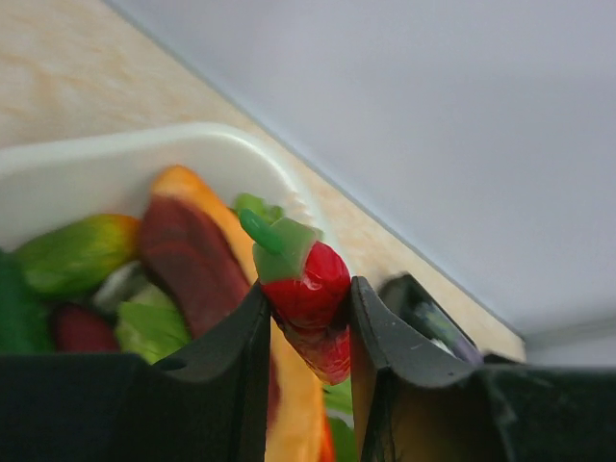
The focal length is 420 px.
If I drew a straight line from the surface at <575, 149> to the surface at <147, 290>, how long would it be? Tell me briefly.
I get 57.0 cm.
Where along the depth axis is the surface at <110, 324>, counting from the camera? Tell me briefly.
About 33.8 cm from the camera.
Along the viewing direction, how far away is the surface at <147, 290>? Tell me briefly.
Its depth is about 32.8 cm.
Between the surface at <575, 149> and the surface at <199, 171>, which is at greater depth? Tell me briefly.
That would be the surface at <575, 149>.
